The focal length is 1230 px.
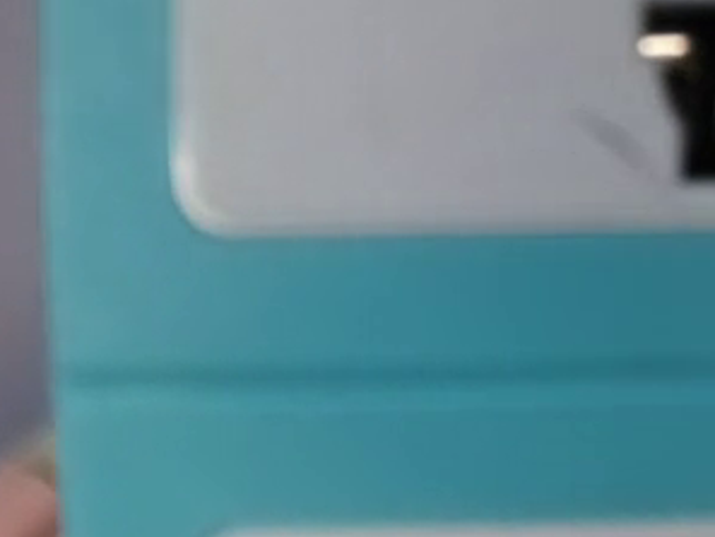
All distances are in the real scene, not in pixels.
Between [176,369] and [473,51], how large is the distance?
22 mm

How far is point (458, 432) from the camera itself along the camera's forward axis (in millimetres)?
62

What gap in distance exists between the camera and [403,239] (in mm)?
62

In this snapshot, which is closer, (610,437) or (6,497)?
(610,437)

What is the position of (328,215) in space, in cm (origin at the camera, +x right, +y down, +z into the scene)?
(-0.1, -0.3, 6.2)

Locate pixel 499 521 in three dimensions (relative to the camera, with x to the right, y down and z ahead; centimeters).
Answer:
(0.7, 1.3, 6.3)

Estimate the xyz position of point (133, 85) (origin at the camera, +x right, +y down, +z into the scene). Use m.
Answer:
(-0.011, -0.009, 0.062)

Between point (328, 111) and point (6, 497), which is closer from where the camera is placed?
point (328, 111)

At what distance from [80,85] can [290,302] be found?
0.051 feet

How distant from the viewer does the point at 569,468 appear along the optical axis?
0.204ft

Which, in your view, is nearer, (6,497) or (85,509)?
(85,509)

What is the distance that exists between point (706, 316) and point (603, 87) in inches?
0.51

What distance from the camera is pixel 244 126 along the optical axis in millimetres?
62

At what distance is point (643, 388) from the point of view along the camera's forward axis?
62 mm

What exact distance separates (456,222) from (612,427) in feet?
0.044

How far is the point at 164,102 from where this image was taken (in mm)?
62

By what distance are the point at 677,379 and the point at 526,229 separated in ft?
0.036

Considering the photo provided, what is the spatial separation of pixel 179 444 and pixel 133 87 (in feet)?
0.060

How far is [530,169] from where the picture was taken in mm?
61

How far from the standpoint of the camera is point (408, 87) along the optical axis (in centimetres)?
6.1

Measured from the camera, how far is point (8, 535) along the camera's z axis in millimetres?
528
